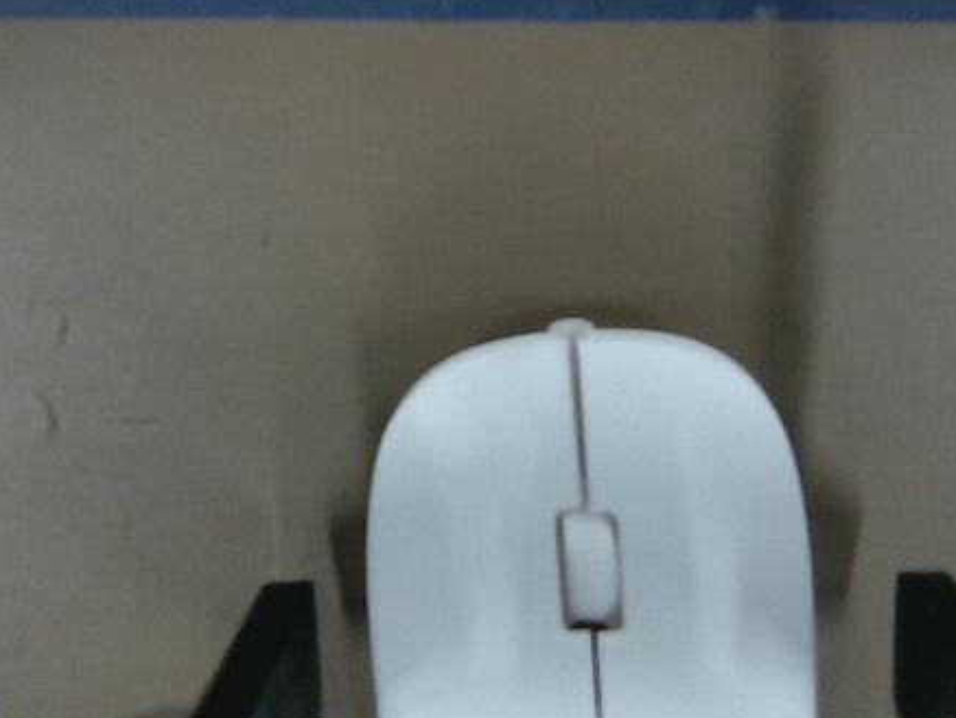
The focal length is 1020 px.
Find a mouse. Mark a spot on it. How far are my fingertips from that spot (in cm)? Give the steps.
Where the fingertips would meet: pixel (599, 605), depth ≈ 16.0 cm
Mouse: pixel (591, 565), depth ≈ 12.6 cm
Ahead = object depth - fingertip depth = 12.6 - 16.0 = -3.4 cm
Right of the fingertips ≈ -0.4 cm
Down from the fingertips ≈ -1.7 cm
Total distance = sqrt(ahead^2 + right^2 + down^2) = sqrt((-3.4)^2 + (-0.4)^2 + (-1.7)^2) = 3.8 cm
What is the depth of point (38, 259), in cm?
13.6
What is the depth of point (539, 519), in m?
0.126
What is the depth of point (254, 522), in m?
0.148
